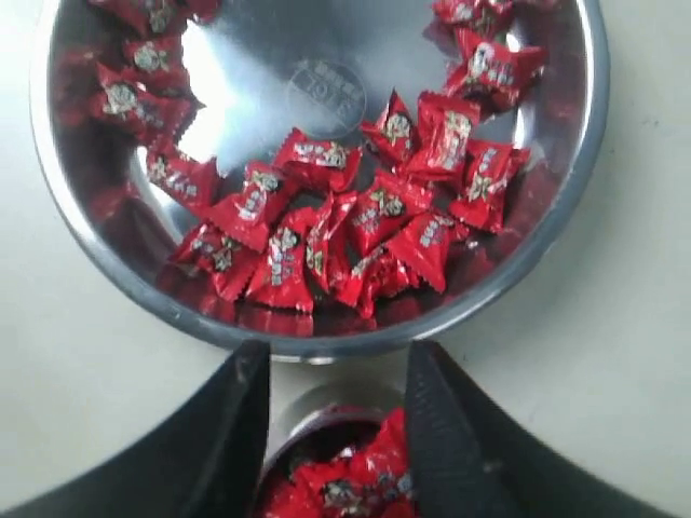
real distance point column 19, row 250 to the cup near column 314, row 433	0.17 meters
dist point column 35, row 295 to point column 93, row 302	0.03 meters
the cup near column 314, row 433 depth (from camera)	0.16 meters
